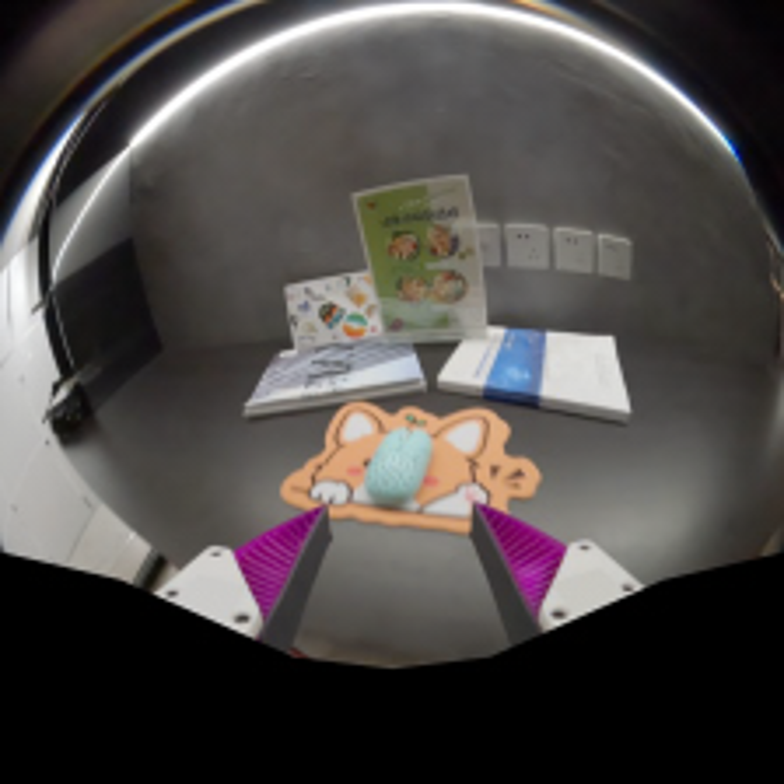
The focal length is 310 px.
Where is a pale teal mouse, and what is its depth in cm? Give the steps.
Position in the image: (397, 467)
Edges: (375, 453), (422, 477)
Apparent span = √((422 - 375)² + (477 - 453)²) = 53 px
Actual span ≈ 5.4 cm
Depth = focal length · actual span / apparent span = 310 · 5.4 / 53 = 31.6 cm
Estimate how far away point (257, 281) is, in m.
0.687
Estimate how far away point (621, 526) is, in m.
0.220
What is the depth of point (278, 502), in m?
0.318
